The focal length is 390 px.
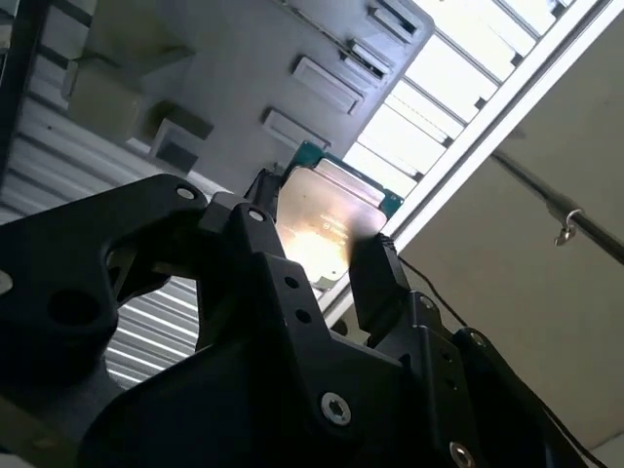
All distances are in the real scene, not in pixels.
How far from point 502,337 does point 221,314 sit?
1.79m

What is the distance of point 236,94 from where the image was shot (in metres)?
0.31

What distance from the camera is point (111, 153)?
342mm

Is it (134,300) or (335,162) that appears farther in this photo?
(134,300)

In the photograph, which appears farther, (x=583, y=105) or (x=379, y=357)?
(x=583, y=105)

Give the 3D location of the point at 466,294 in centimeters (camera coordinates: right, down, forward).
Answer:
(60.2, 24.0, 149.1)

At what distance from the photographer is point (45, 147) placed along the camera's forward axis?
0.34 meters

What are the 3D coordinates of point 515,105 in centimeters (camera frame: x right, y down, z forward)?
(17.2, -10.7, 32.2)

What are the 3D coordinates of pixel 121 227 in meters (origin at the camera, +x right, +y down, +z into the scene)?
(-0.041, -0.001, 0.082)

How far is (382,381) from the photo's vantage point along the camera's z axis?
8.0 centimetres

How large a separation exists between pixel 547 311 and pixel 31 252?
5.911 feet

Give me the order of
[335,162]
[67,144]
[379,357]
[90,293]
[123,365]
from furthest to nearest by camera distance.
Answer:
[123,365]
[67,144]
[335,162]
[379,357]
[90,293]

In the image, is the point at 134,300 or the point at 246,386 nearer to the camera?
the point at 246,386

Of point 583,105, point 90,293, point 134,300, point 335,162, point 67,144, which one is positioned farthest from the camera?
point 583,105

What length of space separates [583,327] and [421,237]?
0.86 metres

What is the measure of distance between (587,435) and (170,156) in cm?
261.6

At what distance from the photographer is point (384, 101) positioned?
1.055 ft

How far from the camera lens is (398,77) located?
0.995 ft

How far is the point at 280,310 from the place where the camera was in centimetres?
7.6

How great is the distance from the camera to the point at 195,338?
465 millimetres

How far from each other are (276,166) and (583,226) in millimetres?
377

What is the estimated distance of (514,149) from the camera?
3.954ft

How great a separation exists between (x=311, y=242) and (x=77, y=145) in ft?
0.95
